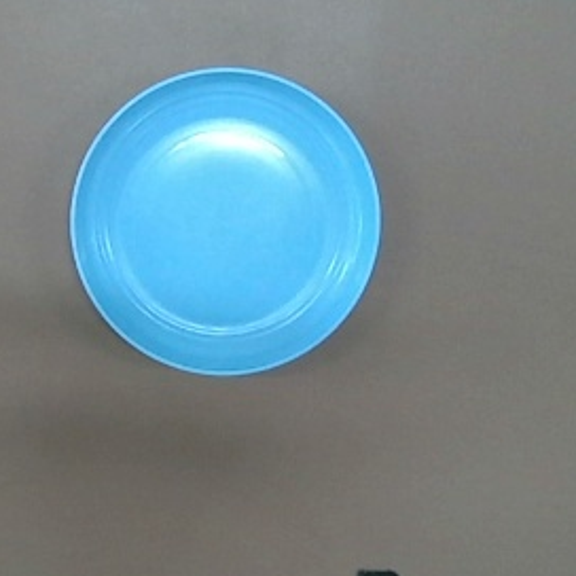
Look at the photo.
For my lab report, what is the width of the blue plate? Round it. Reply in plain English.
I'd estimate 20 cm.
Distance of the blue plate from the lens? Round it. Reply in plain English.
54 cm, roughly.
